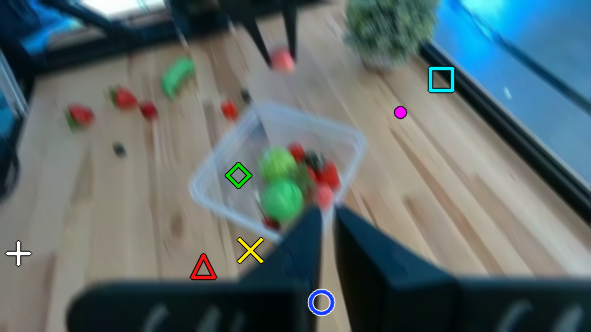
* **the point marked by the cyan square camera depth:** 537 mm
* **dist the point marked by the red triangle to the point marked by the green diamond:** 134 mm
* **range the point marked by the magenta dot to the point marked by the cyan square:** 119 mm
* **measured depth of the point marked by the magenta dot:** 497 mm
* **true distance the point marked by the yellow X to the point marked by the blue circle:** 106 mm
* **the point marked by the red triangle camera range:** 368 mm
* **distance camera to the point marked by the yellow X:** 375 mm
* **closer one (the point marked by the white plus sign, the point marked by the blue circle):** The point marked by the blue circle
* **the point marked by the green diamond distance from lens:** 439 mm
